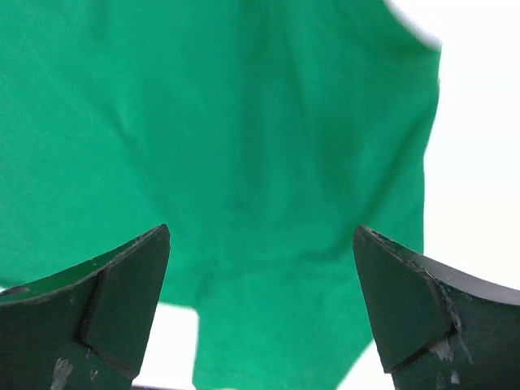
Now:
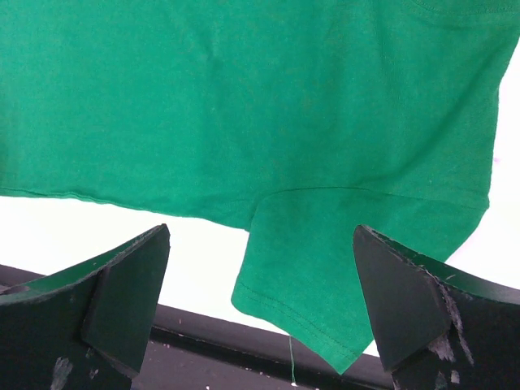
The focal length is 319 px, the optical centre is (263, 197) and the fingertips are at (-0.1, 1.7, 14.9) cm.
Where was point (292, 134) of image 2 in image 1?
[223, 214]
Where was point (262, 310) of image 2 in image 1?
[224, 381]
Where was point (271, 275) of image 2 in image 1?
[227, 351]
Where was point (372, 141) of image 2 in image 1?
[307, 219]
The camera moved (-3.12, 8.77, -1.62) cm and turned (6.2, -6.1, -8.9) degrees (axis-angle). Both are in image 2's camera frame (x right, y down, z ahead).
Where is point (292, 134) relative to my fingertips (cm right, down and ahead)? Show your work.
Match in image 1: (223, 214)
Lens distortion: small
With the camera's turn undone = (223, 214) rotated by (-6.2, 6.1, 8.9) degrees = (252, 245)
Parallax in y = 245 - 134 = 111 px
Pixels from centre = 245 - 197 = 48 px
Depth = (focal length · move down - pixels from centre · move ahead) / parallax = (319 · 8.77 - 48 · (-1.62)) / 111 = (2797.63 - (-77.76)) / 111 = 2875.39 / 111 = 25.9 cm
Right of the camera = (x - centre x) · depth / focal length = (292 - 263) · 25.9 / 319 = 2.4 cm
Down from the camera = (y - centre y) · depth / focal length = (134 - 197) · 25.9 / 319 = -5.1 cm
From the fingertips = (right, down, depth) - fingertips = (2.4, -5.1, 25.9) - (-0.1, 1.7, 14.9) = (2.5, -6.8, 11.0) cm
Is that point where the fingertips would close? no
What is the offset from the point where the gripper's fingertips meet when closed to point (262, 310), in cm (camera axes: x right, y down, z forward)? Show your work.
Match in image 1: (224, 381)
Lens distortion: small
With the camera's turn undone = (224, 381) rotated by (-6.2, 6.1, 8.9) degrees = (224, 421)
Parallax in y = 421 - 310 = 111 px
Pixels from centre = 421 - 197 = 224 px
Depth = (focal length · move down - pixels from centre · move ahead) / parallax = (319 · 8.77 - 224 · (-1.62)) / 111 = (2797.63 - (-362.88)) / 111 = 3160.51 / 111 = 28.5 cm
Right of the camera ≈ -0.2 cm
Down from the camera ≈ 10.2 cm
From the fingertips = (right, down, depth) - fingertips = (-0.2, 10.2, 28.5) - (-0.1, 1.7, 14.9) = (-0.1, 8.5, 13.6) cm
Is that point where the fingertips would close? no
